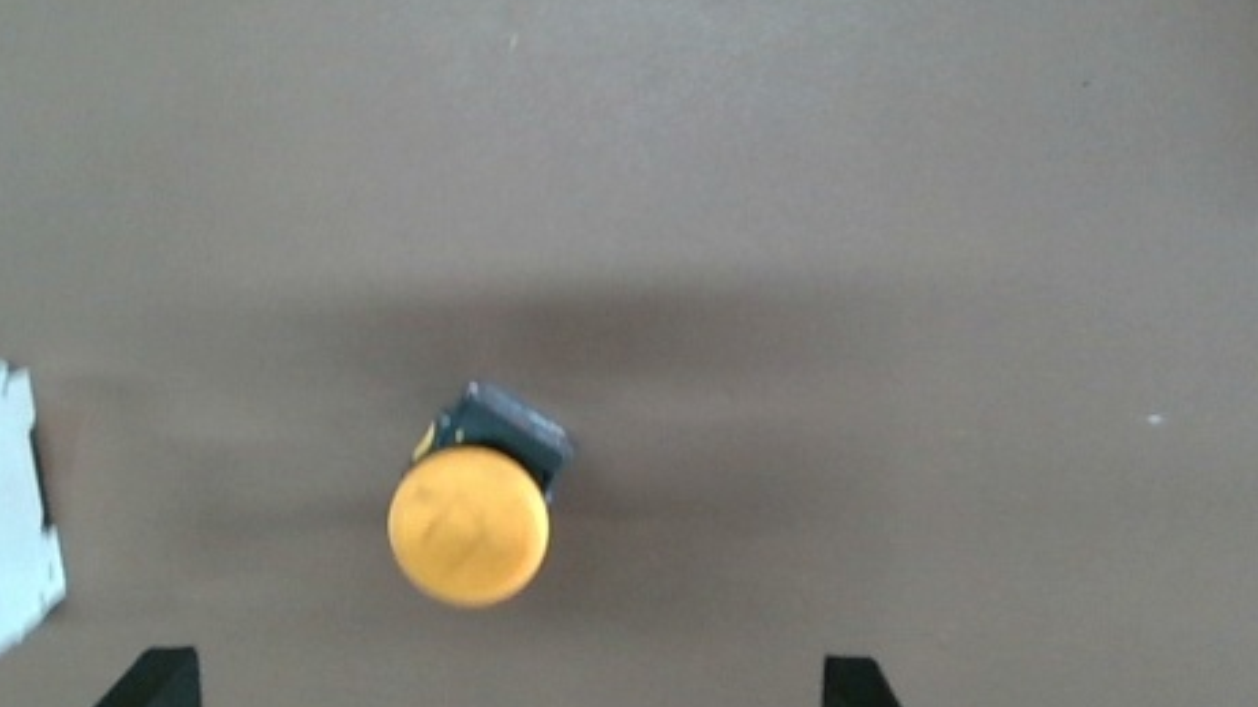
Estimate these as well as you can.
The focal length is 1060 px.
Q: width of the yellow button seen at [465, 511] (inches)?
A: 1.5 in
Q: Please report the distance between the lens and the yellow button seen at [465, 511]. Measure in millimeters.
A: 256 mm
